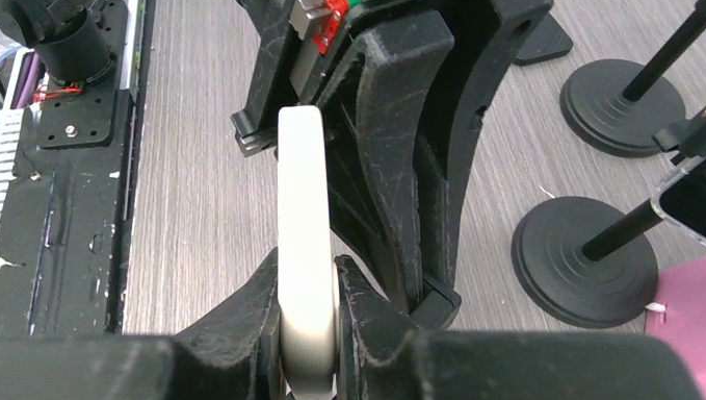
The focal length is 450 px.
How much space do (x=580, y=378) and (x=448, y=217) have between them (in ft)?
0.444

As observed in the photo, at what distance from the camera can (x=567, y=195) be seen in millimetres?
418

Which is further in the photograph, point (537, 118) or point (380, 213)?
point (537, 118)

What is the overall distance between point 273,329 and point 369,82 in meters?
0.060

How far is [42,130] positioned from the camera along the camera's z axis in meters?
0.413

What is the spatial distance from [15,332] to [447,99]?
0.375m

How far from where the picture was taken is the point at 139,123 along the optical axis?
43.8 cm

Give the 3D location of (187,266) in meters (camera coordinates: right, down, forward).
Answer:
(-0.139, 0.056, 0.367)

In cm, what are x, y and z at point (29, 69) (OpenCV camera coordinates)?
(-34.7, -14.0, 45.9)

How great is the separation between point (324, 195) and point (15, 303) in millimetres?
362

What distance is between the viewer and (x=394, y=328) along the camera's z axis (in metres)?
0.084

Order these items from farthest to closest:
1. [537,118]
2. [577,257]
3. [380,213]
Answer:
[537,118] > [577,257] > [380,213]

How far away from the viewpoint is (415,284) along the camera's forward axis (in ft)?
0.572

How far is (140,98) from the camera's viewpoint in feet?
1.476

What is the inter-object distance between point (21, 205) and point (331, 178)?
1.166 feet

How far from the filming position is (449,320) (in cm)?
17.9

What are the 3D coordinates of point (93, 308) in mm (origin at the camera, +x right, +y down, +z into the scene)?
(-210, 88, 345)

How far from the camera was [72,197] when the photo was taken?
39.1cm

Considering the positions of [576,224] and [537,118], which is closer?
[576,224]

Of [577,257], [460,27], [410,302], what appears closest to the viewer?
[460,27]

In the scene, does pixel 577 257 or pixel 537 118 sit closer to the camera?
pixel 577 257

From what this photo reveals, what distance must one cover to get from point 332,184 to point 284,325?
86 millimetres

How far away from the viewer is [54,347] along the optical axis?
0.032 metres
